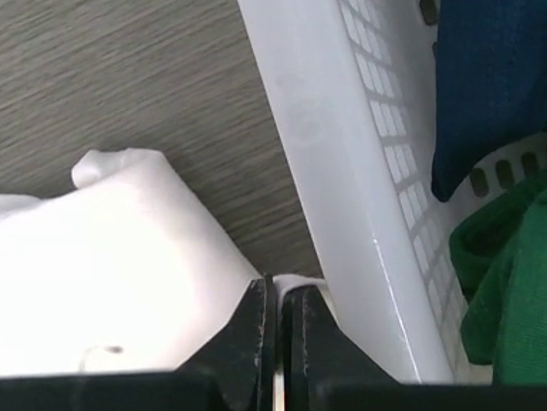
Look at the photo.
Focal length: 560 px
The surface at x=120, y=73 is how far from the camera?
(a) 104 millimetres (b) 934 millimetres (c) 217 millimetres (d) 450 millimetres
c
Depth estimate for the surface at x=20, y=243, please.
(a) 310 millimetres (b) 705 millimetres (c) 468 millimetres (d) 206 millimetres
d
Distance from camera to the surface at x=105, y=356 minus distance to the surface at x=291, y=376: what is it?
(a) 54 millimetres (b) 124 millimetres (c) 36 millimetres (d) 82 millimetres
b
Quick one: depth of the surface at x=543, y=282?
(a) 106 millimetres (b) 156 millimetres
a
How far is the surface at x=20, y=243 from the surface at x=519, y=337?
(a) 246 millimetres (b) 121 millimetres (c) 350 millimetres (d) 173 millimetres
d
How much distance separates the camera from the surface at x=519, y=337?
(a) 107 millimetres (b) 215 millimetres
a
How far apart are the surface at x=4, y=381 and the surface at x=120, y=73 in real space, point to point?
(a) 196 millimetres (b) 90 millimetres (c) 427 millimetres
a
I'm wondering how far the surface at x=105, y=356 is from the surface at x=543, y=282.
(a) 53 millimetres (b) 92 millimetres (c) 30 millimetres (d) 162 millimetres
d
